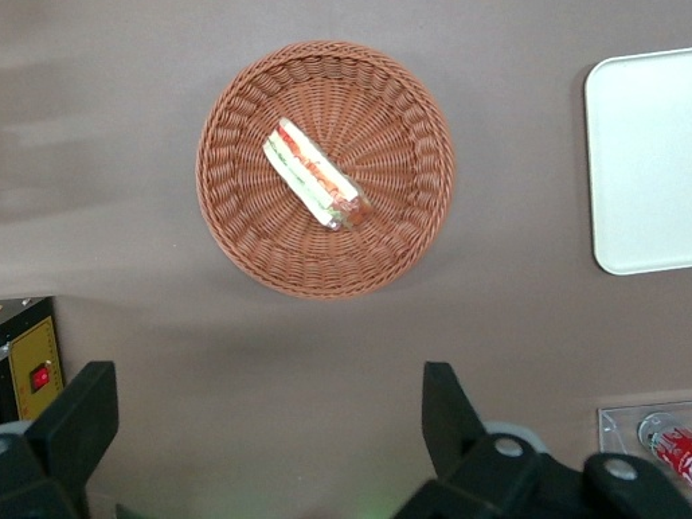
object width the basket (cm) = 29.4
the sandwich actual length (cm) = 14.3
camera depth of the tray (cm) = 63.2
